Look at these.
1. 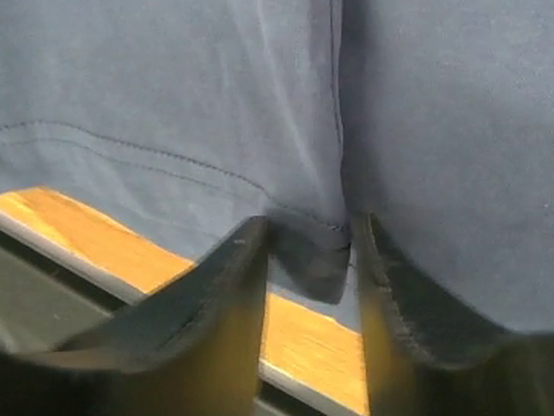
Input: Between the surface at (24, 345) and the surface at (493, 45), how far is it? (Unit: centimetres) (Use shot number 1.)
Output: Roughly 24.2 centimetres.
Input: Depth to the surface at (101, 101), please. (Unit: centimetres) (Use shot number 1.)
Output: It's roughly 18.3 centimetres from the lens.
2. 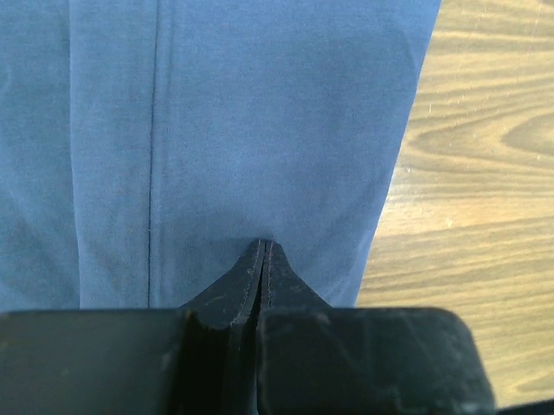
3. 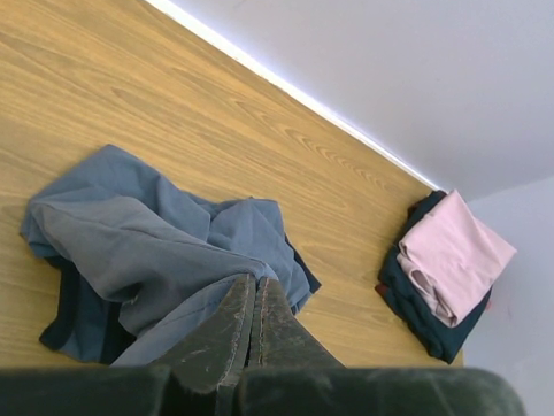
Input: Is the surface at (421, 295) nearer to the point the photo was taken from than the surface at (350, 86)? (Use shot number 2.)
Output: no
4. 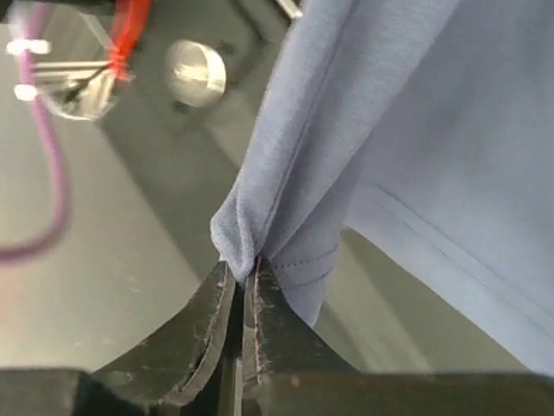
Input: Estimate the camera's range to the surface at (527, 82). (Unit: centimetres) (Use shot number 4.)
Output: 17.8 centimetres.
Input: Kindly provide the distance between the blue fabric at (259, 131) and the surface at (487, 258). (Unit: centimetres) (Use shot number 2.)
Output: roughly 13.8 centimetres
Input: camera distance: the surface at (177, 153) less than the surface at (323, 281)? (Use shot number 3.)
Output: yes
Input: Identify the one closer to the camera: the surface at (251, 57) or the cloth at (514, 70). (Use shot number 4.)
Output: It's the cloth at (514, 70).
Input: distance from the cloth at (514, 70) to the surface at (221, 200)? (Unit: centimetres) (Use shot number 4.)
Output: It's about 14.7 centimetres.
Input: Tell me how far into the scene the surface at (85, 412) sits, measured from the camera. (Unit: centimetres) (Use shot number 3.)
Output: The camera is 3.1 centimetres from the surface at (85, 412).
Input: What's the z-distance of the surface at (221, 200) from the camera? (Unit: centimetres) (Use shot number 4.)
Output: About 27.5 centimetres from the camera.
